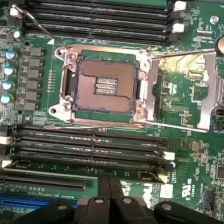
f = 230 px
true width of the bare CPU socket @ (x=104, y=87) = 5.8 centimeters.
